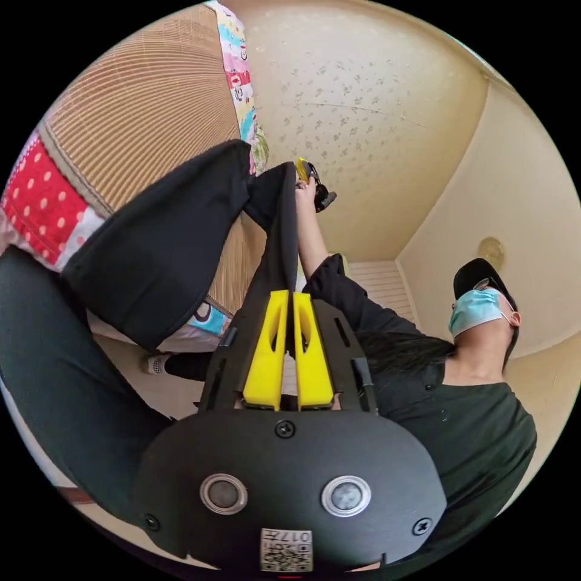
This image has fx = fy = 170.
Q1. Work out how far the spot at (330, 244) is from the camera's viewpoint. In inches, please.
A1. 94.2 in

